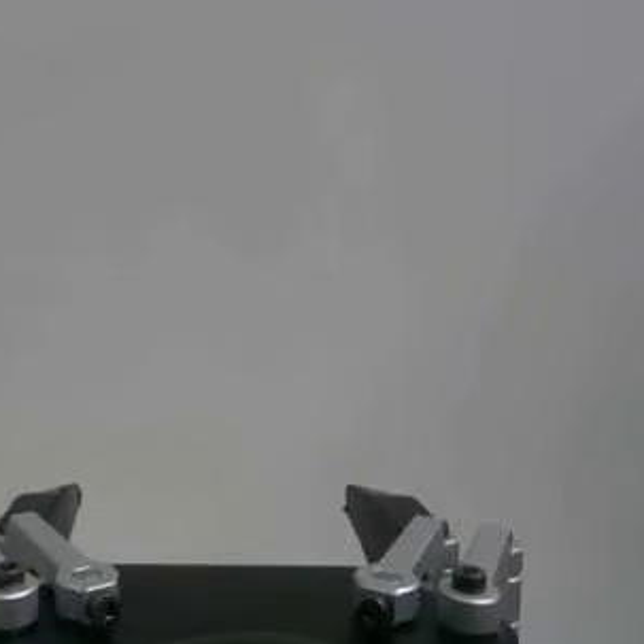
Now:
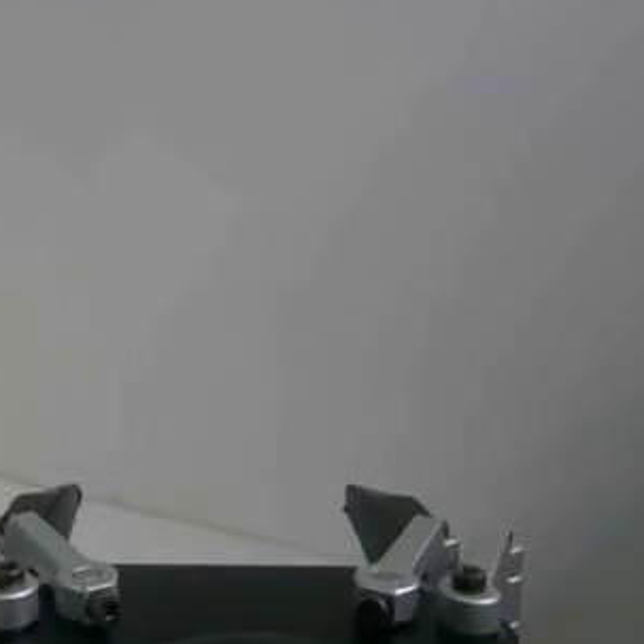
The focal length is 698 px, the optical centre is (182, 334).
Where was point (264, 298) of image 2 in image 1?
[432, 425]
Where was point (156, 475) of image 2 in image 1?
hidden
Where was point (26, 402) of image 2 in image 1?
[224, 557]
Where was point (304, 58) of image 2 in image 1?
[426, 203]
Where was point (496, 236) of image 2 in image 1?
out of view
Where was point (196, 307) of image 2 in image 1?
[368, 444]
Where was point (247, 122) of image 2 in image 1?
[384, 269]
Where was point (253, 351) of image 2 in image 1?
[432, 476]
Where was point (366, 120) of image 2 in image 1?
[496, 246]
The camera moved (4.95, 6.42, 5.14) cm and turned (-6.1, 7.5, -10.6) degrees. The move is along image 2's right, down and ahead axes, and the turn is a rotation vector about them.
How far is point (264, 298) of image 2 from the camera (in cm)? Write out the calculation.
In image 1: (432, 425)
Lens distortion: small
Corrected for the turn = (432, 425) rotated by (6.1, -7.5, 10.6) degrees = (318, 383)
Shift in y = 383 - 298 = 85 px
Pixels from centre = 383 - 334 = 49 px
Depth = (focal length * move down - pixels from centre * move ahead) / shift = (698 * 6.42 - 49 * 5.14) / 85 = (4481.16 - 251.86) / 85 = 4229.3 / 85 = 49.8 cm
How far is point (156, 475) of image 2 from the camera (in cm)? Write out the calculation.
In image 1: hidden, so can't triangulate
Depth ≈ 52.5 cm
